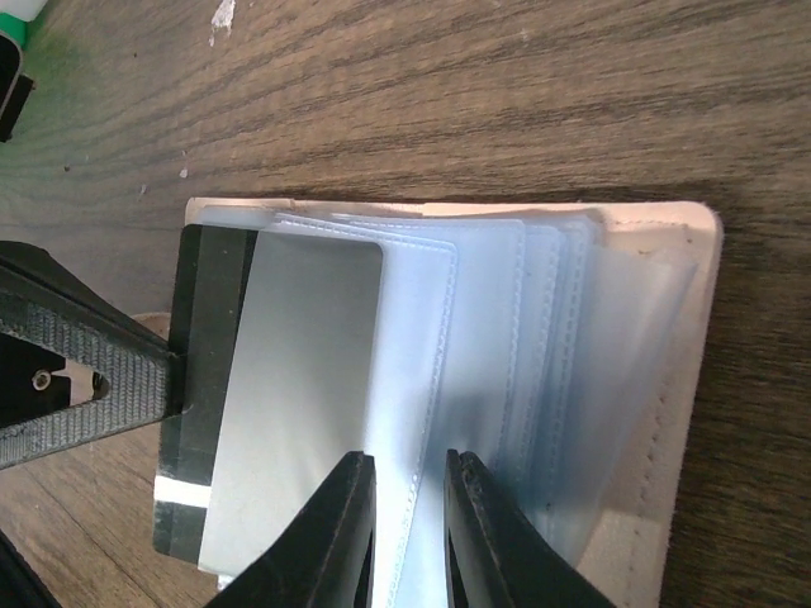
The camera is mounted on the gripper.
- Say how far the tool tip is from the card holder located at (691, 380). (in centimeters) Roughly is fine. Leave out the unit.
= 5
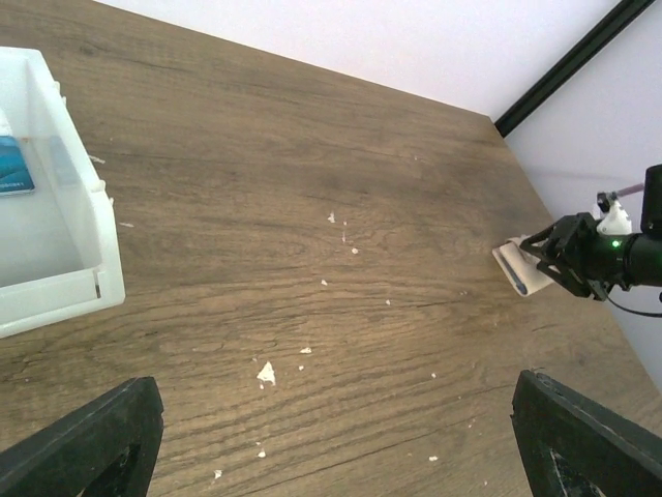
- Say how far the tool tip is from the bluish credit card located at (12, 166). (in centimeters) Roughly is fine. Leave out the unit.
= 33
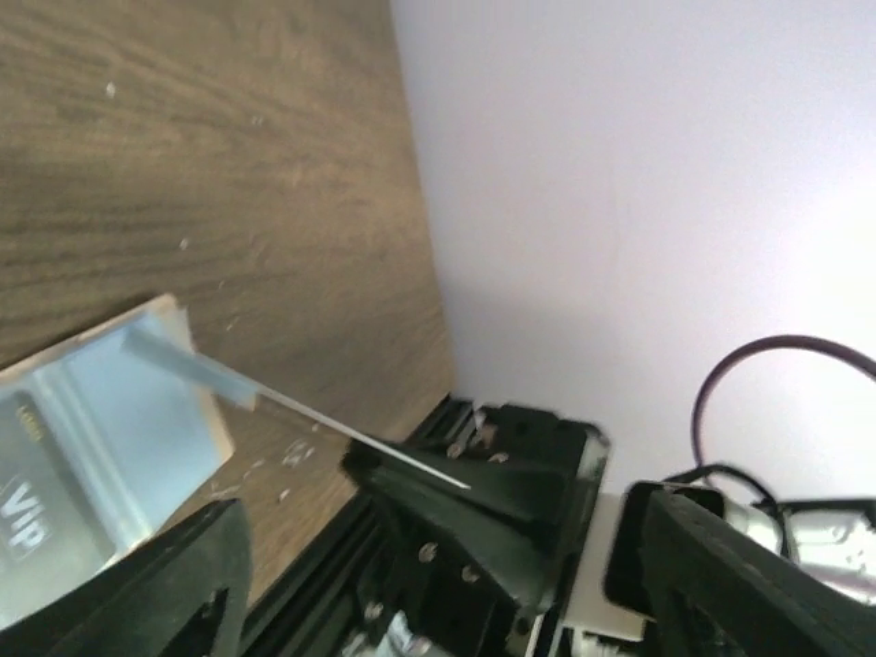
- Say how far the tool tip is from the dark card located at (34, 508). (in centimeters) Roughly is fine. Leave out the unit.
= 20
